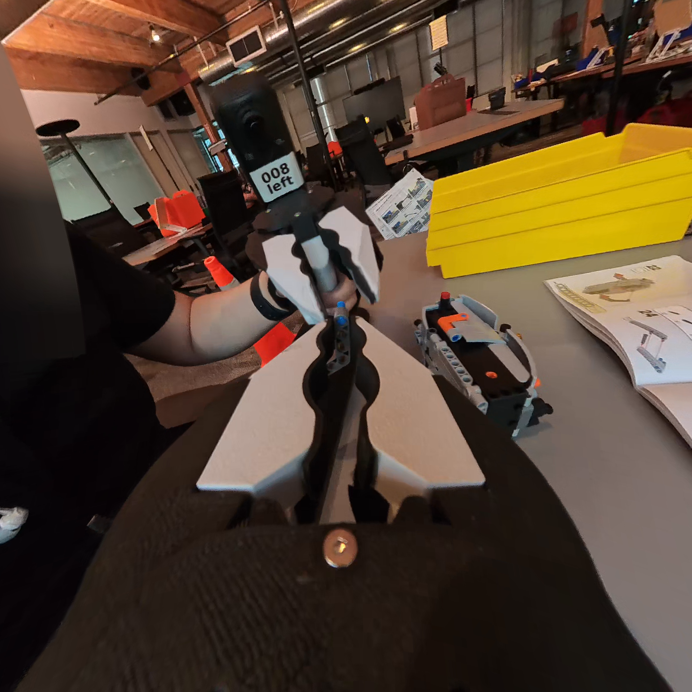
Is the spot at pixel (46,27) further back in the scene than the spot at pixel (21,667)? Yes
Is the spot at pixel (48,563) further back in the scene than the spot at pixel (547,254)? No
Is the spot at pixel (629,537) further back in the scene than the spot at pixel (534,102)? No
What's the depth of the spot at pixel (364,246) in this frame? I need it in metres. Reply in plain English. Approximately 0.178 m.
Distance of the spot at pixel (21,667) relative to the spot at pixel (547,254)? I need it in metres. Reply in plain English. About 0.599 m, straight-line.
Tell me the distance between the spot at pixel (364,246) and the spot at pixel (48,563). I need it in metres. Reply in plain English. Roughly 0.302 m in a straight line.
